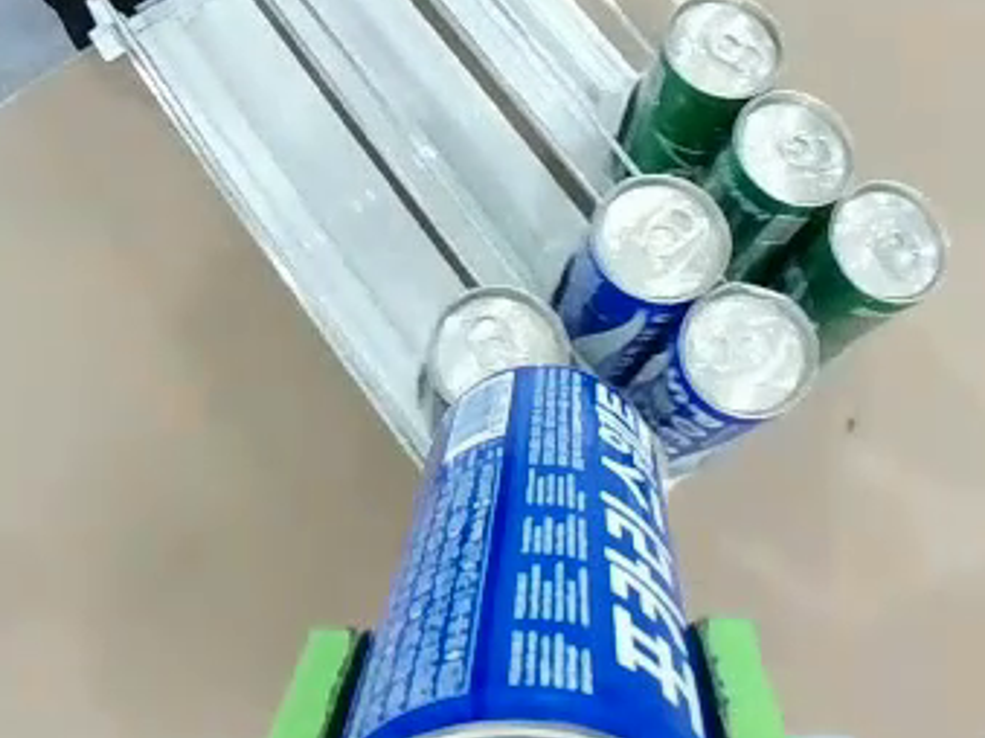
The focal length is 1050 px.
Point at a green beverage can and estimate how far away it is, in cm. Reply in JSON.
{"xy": [783, 167], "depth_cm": 39.9}
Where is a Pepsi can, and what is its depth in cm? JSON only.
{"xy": [739, 367], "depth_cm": 37.5}
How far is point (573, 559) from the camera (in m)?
0.14
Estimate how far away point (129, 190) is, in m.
0.51
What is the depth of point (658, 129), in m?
0.45
